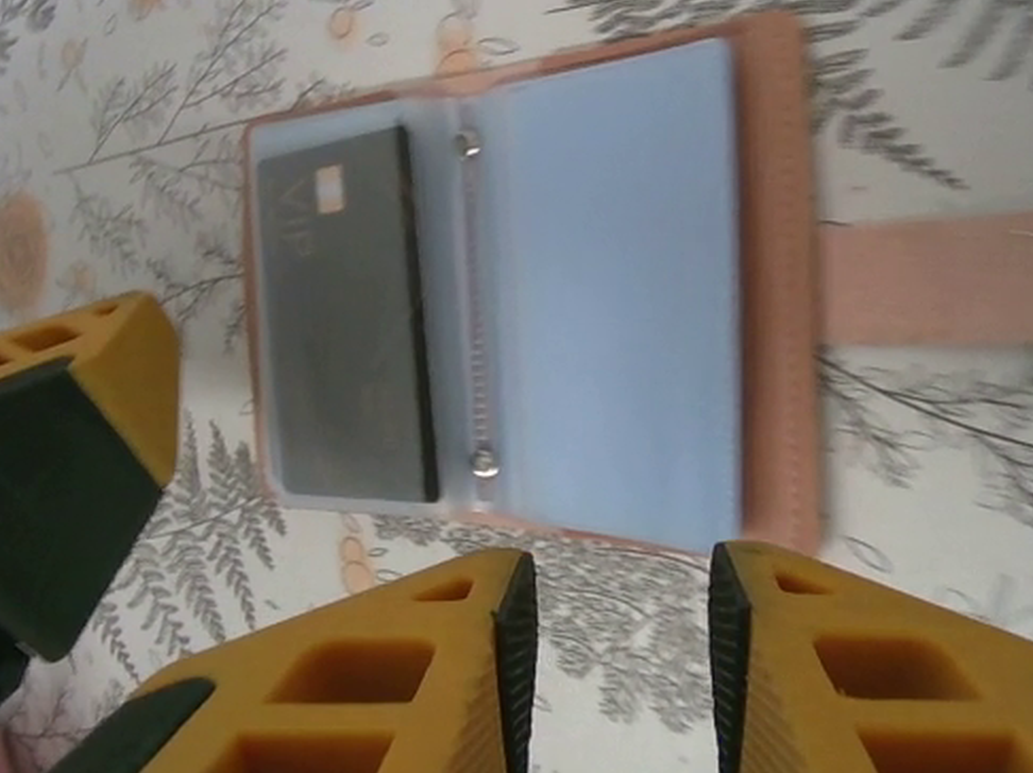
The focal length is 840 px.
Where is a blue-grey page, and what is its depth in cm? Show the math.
Pixel: (608, 221)
Edges: (606, 64), (616, 533)
Span in the image = √((616 − 606)² + (533 − 64)²) = 469 px
Actual span ≈ 10.0 cm
Depth = focal length × actual span / span in the image = 840 × 10.0 / 469 = 17.9 cm
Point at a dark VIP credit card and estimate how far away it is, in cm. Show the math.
Pixel: (345, 347)
Edges: (326, 144), (356, 497)
Span in the image = √((356 − 326)² + (497 − 144)²) = 354 px
Actual span ≈ 8.6 cm
Depth = focal length × actual span / span in the image = 840 × 8.6 / 354 = 20.4 cm
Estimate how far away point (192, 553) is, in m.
0.257
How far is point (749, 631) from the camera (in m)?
0.072
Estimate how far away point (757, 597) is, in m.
0.077
